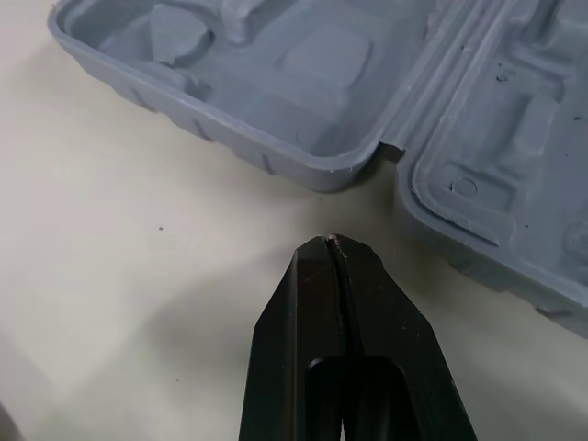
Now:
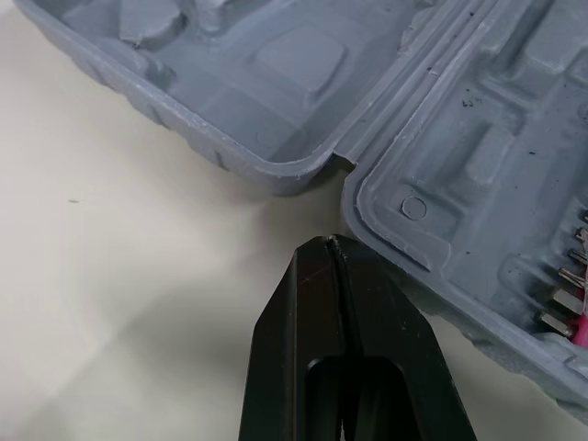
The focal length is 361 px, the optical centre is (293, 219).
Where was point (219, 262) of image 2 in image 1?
hidden
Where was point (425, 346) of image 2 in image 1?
on the gripper
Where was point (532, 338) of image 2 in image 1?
out of view
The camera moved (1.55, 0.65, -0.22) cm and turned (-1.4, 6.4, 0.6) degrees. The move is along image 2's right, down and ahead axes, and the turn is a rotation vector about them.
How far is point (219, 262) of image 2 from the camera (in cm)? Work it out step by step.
Match in image 1: hidden, so can't triangulate
Estimated depth ≈ 10.5 cm
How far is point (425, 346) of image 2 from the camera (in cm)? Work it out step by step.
Match in image 1: it moves with the camera, so can't triangulate
Estimated depth ≈ 6.0 cm
